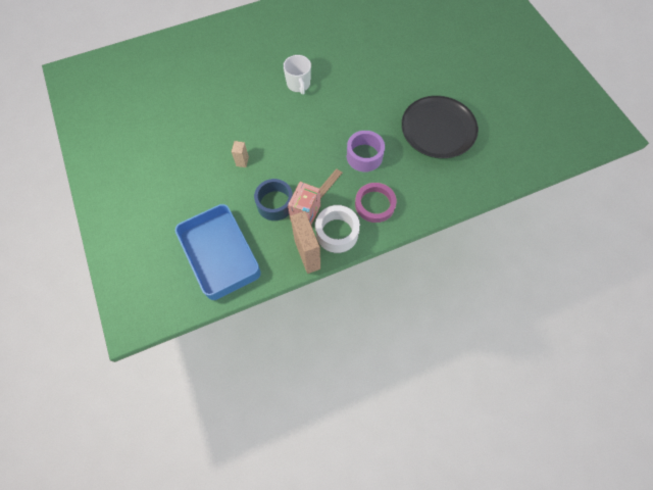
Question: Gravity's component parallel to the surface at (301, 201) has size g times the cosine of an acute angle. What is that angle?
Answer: 90 degrees

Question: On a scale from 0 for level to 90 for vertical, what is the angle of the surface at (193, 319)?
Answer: 1 degree

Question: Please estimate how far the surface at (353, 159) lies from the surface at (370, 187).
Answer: 3.4 inches

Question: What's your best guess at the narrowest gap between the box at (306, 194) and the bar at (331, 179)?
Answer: 0.3 inches

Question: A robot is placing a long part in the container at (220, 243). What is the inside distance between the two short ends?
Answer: 7.7 inches

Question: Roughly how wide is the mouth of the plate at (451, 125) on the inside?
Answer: 7.9 inches

